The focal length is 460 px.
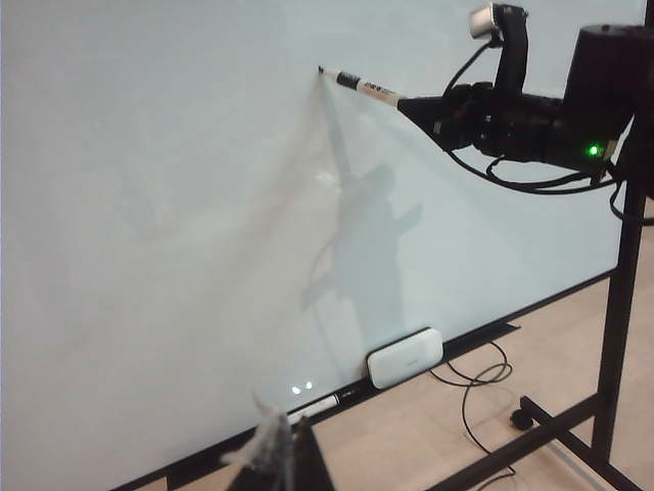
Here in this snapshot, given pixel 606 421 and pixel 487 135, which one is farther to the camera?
pixel 606 421

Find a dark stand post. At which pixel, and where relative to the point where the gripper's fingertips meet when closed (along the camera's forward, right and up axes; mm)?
[613,337], offset (912, 609, -157)

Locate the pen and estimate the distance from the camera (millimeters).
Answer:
(363, 86), 557 millimeters

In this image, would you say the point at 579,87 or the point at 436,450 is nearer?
the point at 579,87

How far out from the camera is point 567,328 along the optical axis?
1.793 meters

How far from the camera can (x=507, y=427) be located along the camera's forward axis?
1.443 metres

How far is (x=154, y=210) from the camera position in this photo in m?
0.528

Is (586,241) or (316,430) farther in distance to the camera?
(316,430)

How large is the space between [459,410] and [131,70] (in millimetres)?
1424

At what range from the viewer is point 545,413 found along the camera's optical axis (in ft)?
4.407

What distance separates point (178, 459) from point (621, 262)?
2.846 ft

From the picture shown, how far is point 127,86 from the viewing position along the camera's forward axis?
1.562 feet

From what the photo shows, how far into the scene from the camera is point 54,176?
1.567ft

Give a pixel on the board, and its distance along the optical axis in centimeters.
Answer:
(153, 204), 52.6 centimeters

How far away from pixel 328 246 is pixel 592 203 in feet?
1.646

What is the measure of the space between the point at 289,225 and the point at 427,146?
22.2 centimetres

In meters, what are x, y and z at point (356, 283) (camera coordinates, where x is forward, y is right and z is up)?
(0.675, 0.029, -0.054)

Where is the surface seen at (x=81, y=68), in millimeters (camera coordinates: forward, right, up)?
(455, -249, 174)

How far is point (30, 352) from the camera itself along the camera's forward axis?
1.728 ft

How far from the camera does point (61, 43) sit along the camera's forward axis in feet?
1.448
